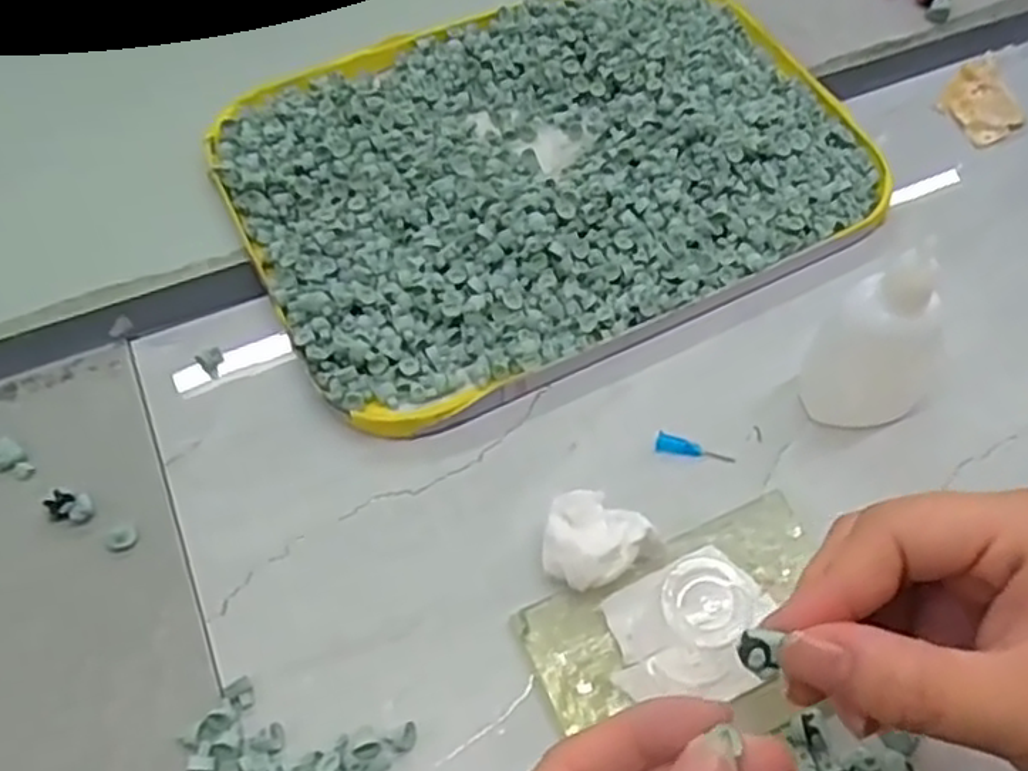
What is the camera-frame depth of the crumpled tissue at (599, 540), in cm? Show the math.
Edge pixels: (542, 540), (656, 540)
Real span across the line of sight ≈ 3.9 cm
Span in pixels = 656 - 542 = 114 px
Focal length ≈ 870 px
Distance from the camera = focal length * real span / span in pixels = 870 * 3.9 / 114 = 29.8 cm
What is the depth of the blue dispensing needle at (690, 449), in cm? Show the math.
Edge pixels: (654, 446), (735, 460)
Real span across the line of sight ≈ 3.1 cm
Span in pixels = sqrt((735 - 654)^2 + (460 - 446)^2) = 82 px
Distance from the camera = focal length * real span / span in pixels = 870 * 3.1 / 82 = 32.9 cm
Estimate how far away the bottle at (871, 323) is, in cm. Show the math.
Edge pixels: (893, 256), (892, 422)
Real span across the line of sight ≈ 6.0 cm
Span in pixels = sqrt((893 - 892)^2 + (422 - 256)^2) = 166 px
Distance from the camera = focal length * real span / span in pixels = 870 * 6.0 / 166 = 31.4 cm
